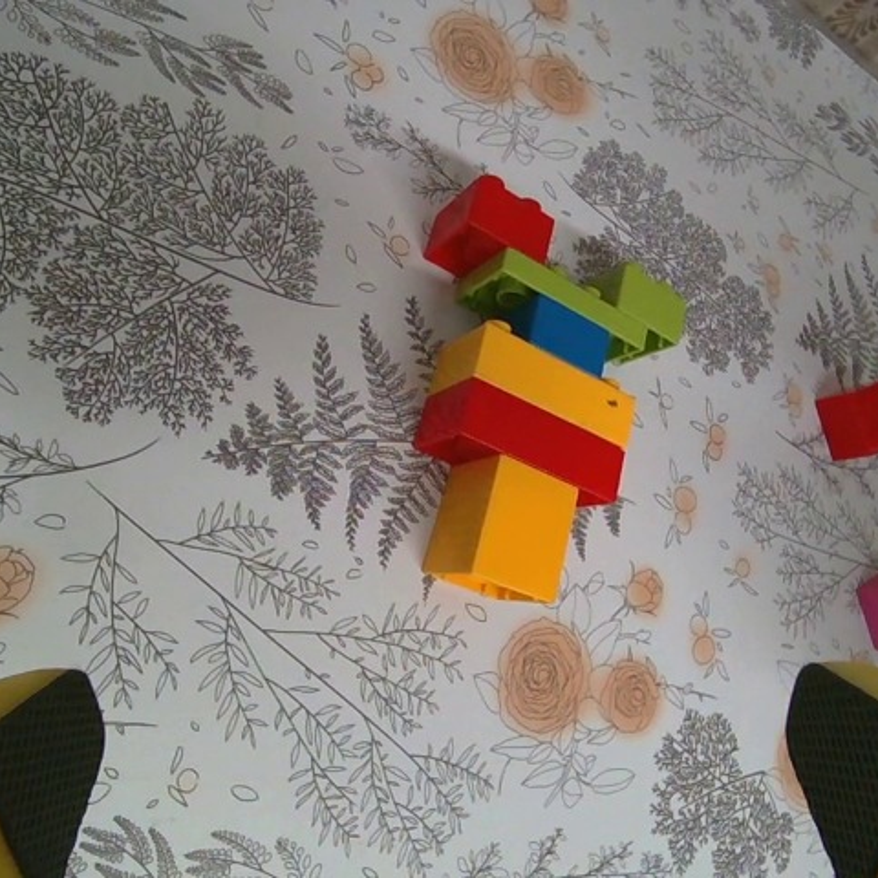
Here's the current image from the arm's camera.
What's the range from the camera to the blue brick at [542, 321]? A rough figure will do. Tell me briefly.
24 cm from the camera.

